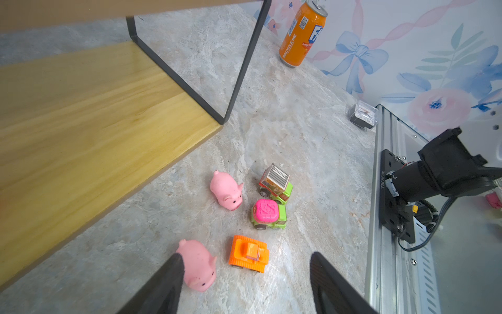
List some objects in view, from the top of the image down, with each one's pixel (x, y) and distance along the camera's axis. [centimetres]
1. orange soda can: [308, 22], 37.3 cm
2. small clear box: [363, 114], 43.3 cm
3. wooden shelf: [81, 132], 19.4 cm
4. green toy truck: [274, 184], 22.8 cm
5. pink toy pig: [228, 194], 20.9 cm
6. green toy truck: [265, 213], 20.6 cm
7. orange toy vehicle: [248, 253], 17.9 cm
8. pink toy pig: [200, 272], 16.3 cm

